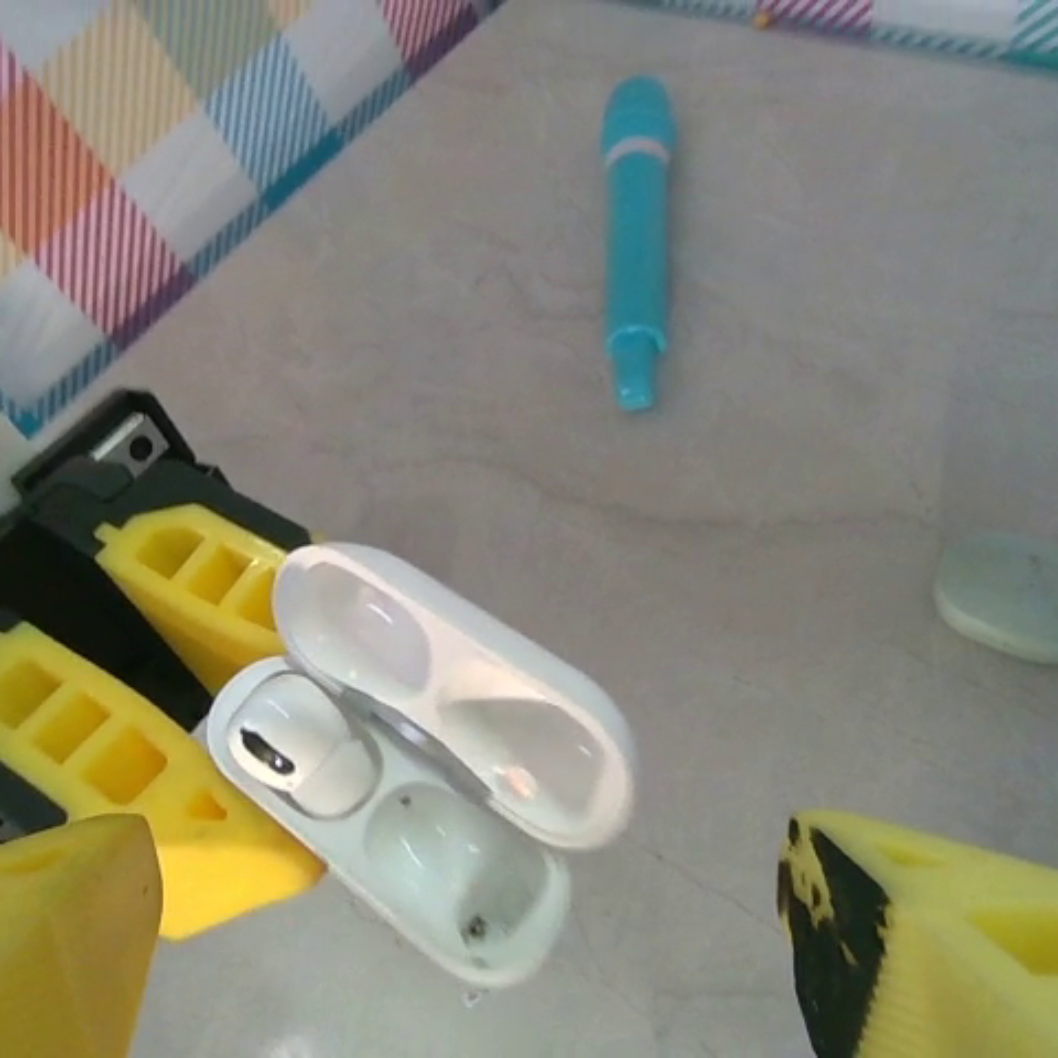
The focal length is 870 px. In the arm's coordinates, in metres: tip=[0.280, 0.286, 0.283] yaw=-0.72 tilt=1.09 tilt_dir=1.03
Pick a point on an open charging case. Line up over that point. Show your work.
Open charging case: pixel (497, 761)
Where the gripper would land: (535, 908)
Offset right in the picture ≈ -0.002 m
Offset up in the picture ≈ 0.017 m
Picture right, in the arm's axes = (cos(yaw), sin(yaw)) = (cos(-0.72), sin(-0.72)) = (0.752, -0.659)
Picture up, in the arm's axes = (-sin(yaw), cos(yaw)) = (0.659, 0.752)
Move = offset right × picture right + offset up × picture up = -0.002 × (0.752, -0.659) + 0.017 × (0.659, 0.752) = (0.010, 0.014) m
New position = tip + move = (0.280, 0.286) + (0.010, 0.014) = (0.290, 0.300) m
Distance to move = √(0.010² + 0.014²) = 0.017 m
Lined up to begin with (within 0.02 m)? 0.017 < 0.02, so yes
